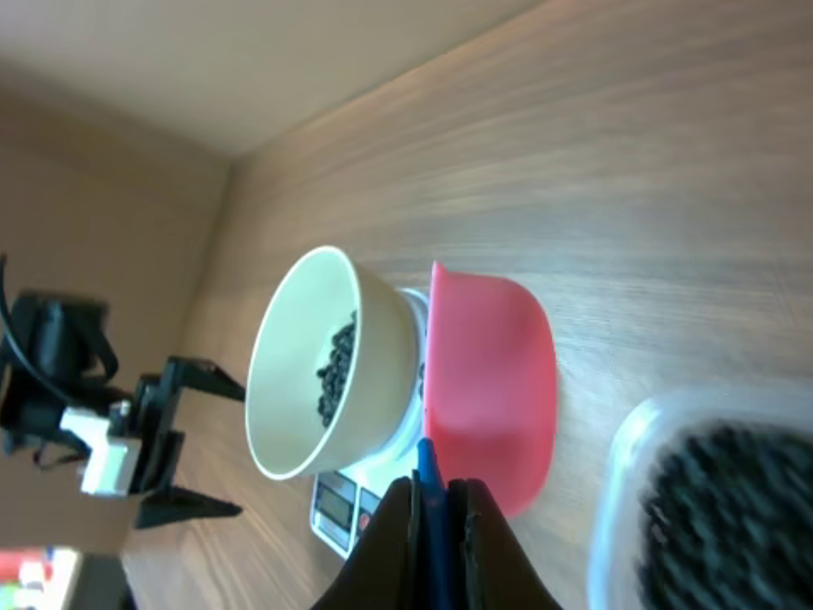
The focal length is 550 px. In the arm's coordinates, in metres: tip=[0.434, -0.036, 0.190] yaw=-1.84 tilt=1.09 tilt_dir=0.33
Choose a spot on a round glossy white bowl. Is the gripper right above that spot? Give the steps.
Round glossy white bowl: at (329, 288)
Spot straight below the gripper: (758, 519)
Offset right in the picture ~ -0.290 m
Offset up in the picture ~ 0.178 m
Picture right, in the arm's axes = (cos(yaw), sin(yaw)) = (cos(-1.84), sin(-1.84)) = (-0.266, -0.964)
Picture up, in the arm's axes = (-sin(yaw), cos(yaw)) = (0.964, -0.266)
Move = offset right * picture right + offset up * picture up = -0.290 * (-0.266, -0.964) + 0.178 * (0.964, -0.266) = (0.249, 0.232) m
New position = tip + move = (0.434, -0.036) + (0.249, 0.232) = (0.683, 0.196) m
Length of the move = sqrt(0.249**2 + 0.232**2) = 0.340 m
Lined up (within 0.02 m)? 0.340 >= 0.02, so no
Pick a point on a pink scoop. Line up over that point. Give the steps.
Pink scoop: at (486, 387)
Spot straight below the gripper: (758, 519)
Offset right in the picture ~ -0.011 m
Offset up in the picture ~ 0.027 m
Picture right, in the arm's axes = (cos(yaw), sin(yaw)) = (cos(-1.84), sin(-1.84)) = (-0.266, -0.964)
Picture up, in the arm's axes = (-sin(yaw), cos(yaw)) = (0.964, -0.266)
Move = offset right * picture right + offset up * picture up = -0.011 * (-0.266, -0.964) + 0.027 * (0.964, -0.266) = (0.029, 0.003) m
New position = tip + move = (0.434, -0.036) + (0.029, 0.003) = (0.463, -0.033) m
Length of the move = sqrt(0.029**2 + 0.003**2) = 0.029 m
Already lined up (within 0.02 m)? 0.029 >= 0.02, so no
